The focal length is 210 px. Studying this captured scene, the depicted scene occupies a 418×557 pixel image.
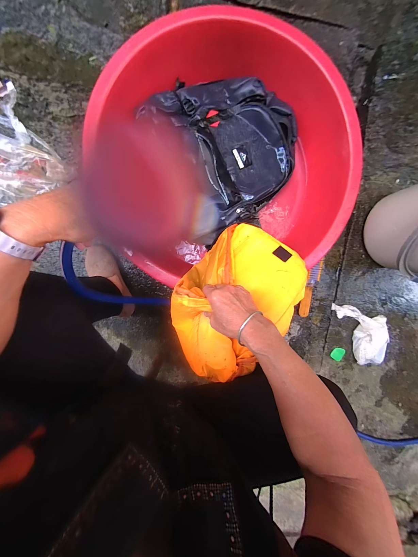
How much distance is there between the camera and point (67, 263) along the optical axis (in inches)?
12.72

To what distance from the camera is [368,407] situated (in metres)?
0.763

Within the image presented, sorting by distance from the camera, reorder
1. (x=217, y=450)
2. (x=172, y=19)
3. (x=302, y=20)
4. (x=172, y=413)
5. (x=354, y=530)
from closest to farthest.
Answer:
(x=354, y=530)
(x=172, y=413)
(x=217, y=450)
(x=172, y=19)
(x=302, y=20)

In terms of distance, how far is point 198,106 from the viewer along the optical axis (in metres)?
0.598

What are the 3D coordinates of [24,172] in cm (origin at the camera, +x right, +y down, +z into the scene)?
(-55.6, -31.8, 62.6)

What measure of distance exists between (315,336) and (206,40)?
0.911 m

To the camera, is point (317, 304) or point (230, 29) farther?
point (317, 304)

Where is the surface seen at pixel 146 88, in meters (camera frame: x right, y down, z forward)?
(-0.161, -0.488, 0.534)

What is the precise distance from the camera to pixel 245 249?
20.74 inches

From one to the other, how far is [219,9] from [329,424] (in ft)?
2.801

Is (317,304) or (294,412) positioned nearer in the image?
(294,412)

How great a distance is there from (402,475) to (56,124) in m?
1.725

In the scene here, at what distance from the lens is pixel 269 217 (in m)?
0.658

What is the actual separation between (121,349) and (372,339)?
2.543ft

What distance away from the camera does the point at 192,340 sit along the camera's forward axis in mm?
427

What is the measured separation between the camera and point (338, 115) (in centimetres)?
52.3

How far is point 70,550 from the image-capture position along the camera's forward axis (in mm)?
144

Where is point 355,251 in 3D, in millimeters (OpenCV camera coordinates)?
(492, -91, 698)

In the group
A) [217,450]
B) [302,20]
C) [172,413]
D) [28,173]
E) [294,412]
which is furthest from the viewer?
[302,20]

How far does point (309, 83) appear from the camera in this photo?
0.537 m

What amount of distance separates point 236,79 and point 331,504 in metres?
0.902

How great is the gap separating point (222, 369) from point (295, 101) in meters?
0.747

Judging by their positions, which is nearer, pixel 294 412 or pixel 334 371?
pixel 294 412
